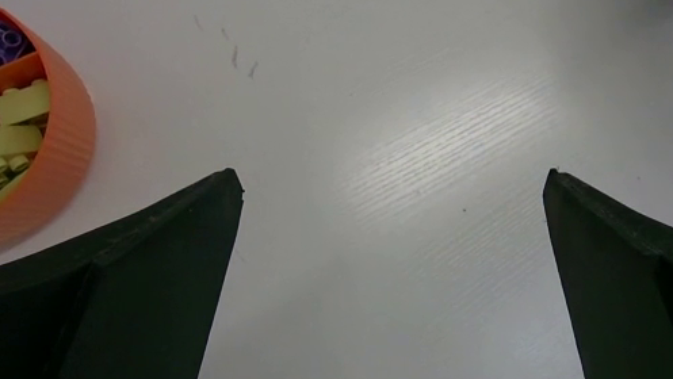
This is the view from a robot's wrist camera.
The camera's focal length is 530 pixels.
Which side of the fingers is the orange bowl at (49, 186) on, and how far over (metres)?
0.206 to the left

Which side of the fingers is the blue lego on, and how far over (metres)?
0.232 to the left

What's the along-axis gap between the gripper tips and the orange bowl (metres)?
0.088

